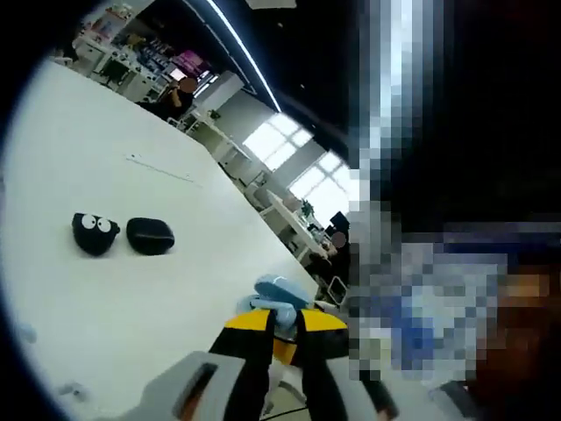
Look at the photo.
[request] Tell me how far into the scene the point at column 211, row 303 sits, measured from the camera. Measure in m. Answer in JSON.
[reply] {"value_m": 0.27}
[request] Give the 3D distance separating the point at column 262, row 227 and the point at column 211, row 303. Measure in m. Answer in JSON.
[reply] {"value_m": 0.60}
[request] What's the distance from my viewpoint to the point at column 205, row 299 (m)? Answer in JSON.
[reply] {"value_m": 0.27}
[request] Looking at this photo, what's the depth of the point at column 171, row 119 (m)? Answer in JSON.
[reply] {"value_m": 1.83}
[request] Taking the point at column 262, row 227 as the closer one, how much farther is the point at column 330, row 197 (m)? Answer in JSON.
[reply] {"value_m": 4.01}
[request] I need to know: is the point at column 237, row 117 over 8 m from the camera? Answer in JSON.
[reply] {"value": false}
[request] What's the distance to the point at column 330, row 191 from the camera position (m)? Answer in JSON.
[reply] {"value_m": 4.88}
